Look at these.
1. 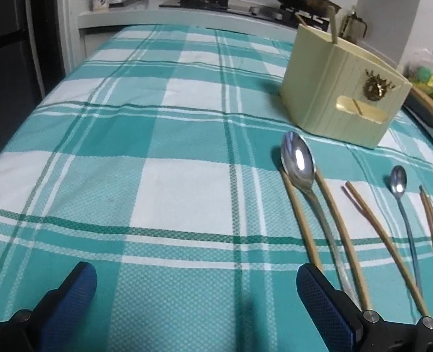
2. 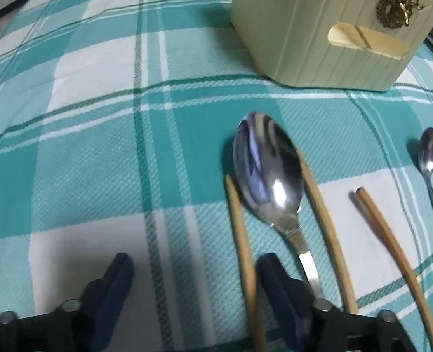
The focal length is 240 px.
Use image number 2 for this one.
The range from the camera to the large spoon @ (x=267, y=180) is 11.9 cm.
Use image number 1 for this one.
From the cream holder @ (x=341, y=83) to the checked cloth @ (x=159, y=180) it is 23.2 cm.
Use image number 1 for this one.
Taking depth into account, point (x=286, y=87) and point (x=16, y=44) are 82.6 cm apart.
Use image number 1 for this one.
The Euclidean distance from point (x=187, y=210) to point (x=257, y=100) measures 22.0 cm.
